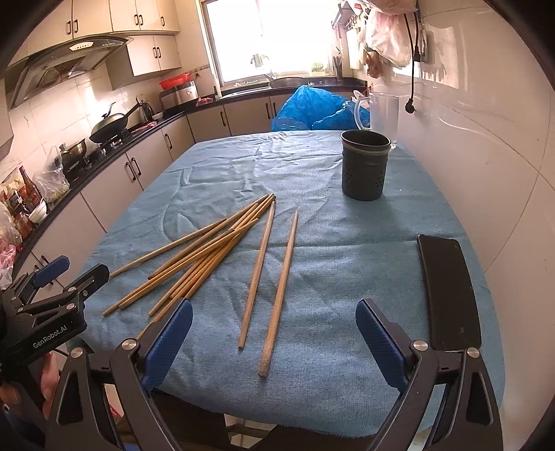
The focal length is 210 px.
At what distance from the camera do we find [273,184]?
1.299 feet

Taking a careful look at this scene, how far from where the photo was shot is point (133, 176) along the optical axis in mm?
1037

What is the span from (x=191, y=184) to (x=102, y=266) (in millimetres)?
349

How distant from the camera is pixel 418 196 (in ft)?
1.042

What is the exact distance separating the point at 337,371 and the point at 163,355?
14.9cm

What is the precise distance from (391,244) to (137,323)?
0.343 meters

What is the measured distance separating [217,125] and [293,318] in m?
1.711

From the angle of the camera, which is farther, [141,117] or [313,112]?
[141,117]

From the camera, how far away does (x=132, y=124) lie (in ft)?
4.617

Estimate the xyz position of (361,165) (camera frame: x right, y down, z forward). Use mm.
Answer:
(130, -112, 284)

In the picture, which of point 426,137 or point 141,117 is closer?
point 426,137

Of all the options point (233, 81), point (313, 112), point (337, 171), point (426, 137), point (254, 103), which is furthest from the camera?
point (233, 81)

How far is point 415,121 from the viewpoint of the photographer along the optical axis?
54.4 cm

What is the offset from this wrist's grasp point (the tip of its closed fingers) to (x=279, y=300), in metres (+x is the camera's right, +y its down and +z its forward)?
(0.005, 0.026, 0.087)

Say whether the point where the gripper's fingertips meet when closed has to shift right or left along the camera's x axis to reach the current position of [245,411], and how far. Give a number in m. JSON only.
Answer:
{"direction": "left", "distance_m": 0.025}

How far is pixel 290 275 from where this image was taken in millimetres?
244

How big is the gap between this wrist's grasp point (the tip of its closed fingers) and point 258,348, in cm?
8.6

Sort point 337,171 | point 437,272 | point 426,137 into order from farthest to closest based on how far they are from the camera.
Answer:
point 426,137 > point 337,171 > point 437,272

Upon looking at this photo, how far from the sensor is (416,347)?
0.204ft

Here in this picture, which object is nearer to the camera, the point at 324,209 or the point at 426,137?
the point at 324,209

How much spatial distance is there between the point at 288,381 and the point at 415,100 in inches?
33.67

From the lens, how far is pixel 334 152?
18.55 inches

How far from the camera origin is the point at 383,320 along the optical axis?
84 mm

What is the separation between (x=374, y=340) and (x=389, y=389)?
0.109 meters

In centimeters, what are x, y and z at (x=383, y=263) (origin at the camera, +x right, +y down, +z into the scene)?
(13.3, 2.7, 23.4)

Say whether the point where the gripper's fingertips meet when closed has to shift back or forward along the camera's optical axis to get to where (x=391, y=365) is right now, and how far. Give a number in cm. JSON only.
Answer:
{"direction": "back", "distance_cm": 6.4}

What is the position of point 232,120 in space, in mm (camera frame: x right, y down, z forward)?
(-318, -940, 1458)
